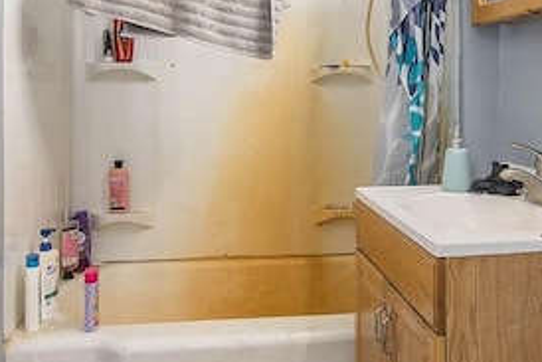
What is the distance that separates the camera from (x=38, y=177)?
198cm

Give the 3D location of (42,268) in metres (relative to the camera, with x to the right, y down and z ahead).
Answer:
(-0.70, 0.26, 1.83)

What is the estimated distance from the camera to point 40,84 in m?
1.98

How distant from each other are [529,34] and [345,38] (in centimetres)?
104

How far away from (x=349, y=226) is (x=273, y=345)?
889 mm

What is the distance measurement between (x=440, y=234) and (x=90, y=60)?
175 cm

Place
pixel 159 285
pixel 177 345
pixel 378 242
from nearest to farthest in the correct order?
pixel 378 242
pixel 177 345
pixel 159 285

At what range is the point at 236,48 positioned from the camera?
5.42 ft

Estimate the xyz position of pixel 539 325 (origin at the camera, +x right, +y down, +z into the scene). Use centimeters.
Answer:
(51, 26, 109)

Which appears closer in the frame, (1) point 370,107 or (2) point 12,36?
(2) point 12,36

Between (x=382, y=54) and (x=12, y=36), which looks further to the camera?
(x=382, y=54)

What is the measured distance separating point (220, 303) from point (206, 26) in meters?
1.28

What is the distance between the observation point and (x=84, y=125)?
2387mm

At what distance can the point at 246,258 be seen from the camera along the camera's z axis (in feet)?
8.24

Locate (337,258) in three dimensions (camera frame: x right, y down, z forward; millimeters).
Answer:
(295, 321, 2526)

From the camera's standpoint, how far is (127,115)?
2.41 meters

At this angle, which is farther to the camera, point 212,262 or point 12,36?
point 212,262

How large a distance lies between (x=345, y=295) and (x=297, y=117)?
79 cm

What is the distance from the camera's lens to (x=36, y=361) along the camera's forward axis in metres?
1.73

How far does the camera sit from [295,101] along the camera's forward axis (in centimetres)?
247

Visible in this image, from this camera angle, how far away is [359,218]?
164cm

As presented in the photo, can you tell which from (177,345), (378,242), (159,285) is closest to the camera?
(378,242)

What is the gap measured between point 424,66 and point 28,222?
1.35 metres
